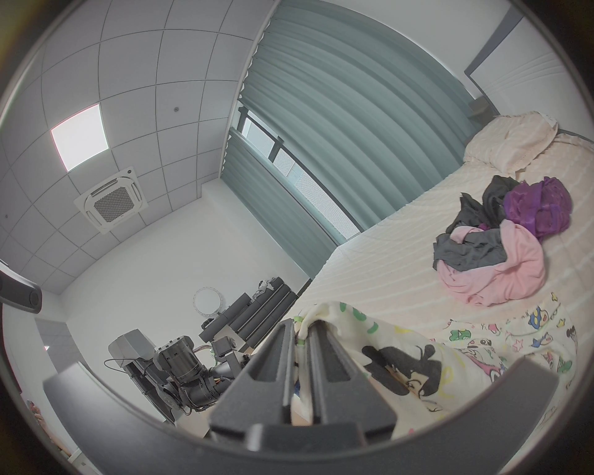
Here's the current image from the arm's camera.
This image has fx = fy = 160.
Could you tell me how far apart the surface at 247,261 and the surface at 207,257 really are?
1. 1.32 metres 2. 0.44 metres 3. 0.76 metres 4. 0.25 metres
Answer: 3.
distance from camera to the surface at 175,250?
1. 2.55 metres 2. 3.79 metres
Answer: 1.
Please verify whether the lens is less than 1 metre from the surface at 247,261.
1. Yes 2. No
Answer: 2.
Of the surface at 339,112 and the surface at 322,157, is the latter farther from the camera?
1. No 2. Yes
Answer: 2.
